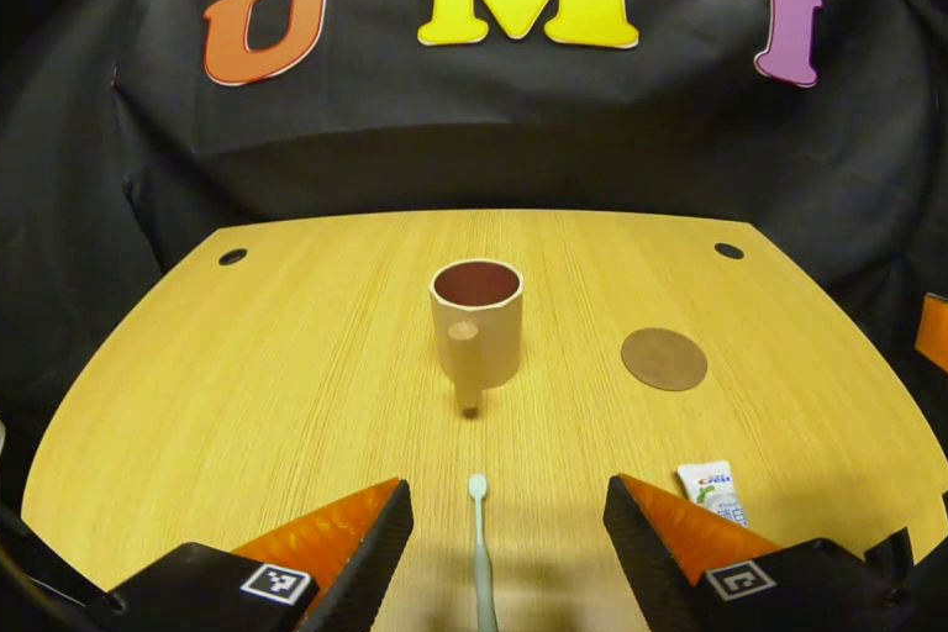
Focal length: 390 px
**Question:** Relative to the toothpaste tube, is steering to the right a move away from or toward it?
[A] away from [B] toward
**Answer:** B

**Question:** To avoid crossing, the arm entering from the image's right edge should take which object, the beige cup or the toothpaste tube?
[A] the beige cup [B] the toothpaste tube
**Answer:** B

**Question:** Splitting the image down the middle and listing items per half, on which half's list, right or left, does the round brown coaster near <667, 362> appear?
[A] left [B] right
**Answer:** B

